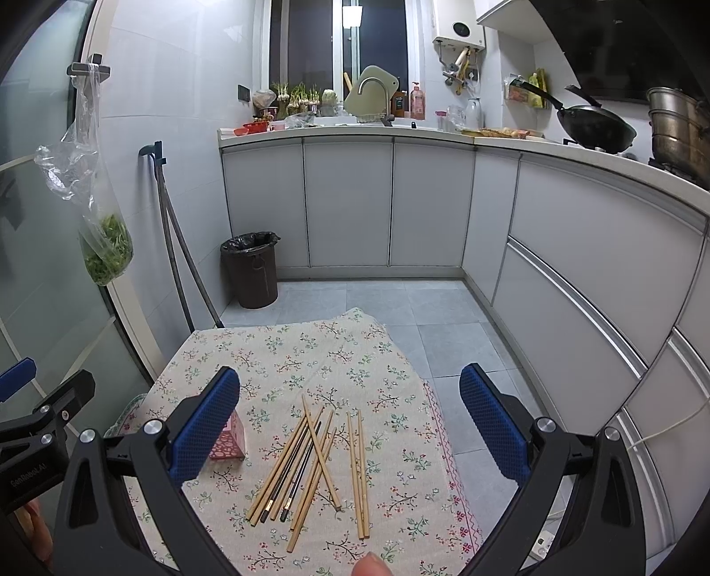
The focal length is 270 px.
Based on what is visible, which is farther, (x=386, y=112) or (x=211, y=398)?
(x=386, y=112)

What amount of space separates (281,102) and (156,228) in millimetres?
1285

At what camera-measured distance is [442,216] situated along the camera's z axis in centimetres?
126.0

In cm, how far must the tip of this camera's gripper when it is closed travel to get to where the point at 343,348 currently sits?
49.1

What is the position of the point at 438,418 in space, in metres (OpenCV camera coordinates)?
(0.165, 0.235, 0.454)

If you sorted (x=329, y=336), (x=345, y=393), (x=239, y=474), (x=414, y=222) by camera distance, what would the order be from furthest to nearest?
(x=414, y=222) > (x=329, y=336) > (x=345, y=393) > (x=239, y=474)

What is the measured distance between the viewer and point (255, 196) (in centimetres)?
120.6

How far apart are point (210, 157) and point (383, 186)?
807mm

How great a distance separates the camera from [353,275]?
56.44 inches

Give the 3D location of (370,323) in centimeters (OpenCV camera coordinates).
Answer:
(5.1, 7.7, 68.3)

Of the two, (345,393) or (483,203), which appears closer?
(345,393)

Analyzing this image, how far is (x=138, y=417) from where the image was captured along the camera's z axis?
0.40 metres

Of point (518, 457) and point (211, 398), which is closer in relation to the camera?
point (518, 457)

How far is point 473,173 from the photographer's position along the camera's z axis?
1135mm

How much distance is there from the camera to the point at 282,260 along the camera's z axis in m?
1.39

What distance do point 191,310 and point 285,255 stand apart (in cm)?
59.0

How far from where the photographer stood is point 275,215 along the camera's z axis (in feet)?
4.13

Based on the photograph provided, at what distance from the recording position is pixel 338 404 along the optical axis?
48.5 cm

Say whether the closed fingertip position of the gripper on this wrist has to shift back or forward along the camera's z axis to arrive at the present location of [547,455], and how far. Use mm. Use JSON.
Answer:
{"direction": "back", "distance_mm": 78}

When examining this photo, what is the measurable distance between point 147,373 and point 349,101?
1574mm

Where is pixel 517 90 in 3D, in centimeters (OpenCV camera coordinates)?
(92.9, -112.2, 97.8)

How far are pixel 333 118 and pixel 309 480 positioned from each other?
1806 mm

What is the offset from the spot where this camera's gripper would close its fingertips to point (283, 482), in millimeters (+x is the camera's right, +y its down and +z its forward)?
(-105, 262, 215)

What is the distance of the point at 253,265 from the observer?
112.4cm

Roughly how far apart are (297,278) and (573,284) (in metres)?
1.25

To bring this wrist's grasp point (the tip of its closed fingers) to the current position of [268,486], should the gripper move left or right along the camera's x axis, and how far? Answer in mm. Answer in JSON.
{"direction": "left", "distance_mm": 129}

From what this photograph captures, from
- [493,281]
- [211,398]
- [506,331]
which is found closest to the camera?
[211,398]
